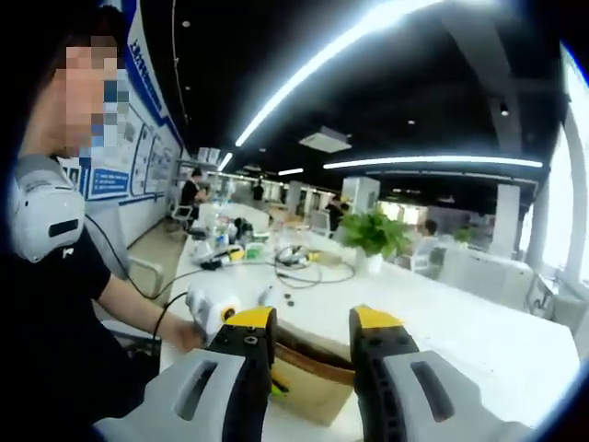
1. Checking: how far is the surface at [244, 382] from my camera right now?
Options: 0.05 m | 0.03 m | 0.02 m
0.05 m
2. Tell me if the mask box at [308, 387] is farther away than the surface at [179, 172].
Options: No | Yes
No
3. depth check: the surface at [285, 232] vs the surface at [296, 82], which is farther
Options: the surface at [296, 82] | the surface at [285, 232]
the surface at [296, 82]
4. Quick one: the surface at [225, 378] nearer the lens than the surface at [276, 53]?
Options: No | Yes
Yes
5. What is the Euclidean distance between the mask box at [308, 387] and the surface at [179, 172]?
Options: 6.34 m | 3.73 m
6.34 m
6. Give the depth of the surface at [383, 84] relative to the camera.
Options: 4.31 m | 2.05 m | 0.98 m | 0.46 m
2.05 m
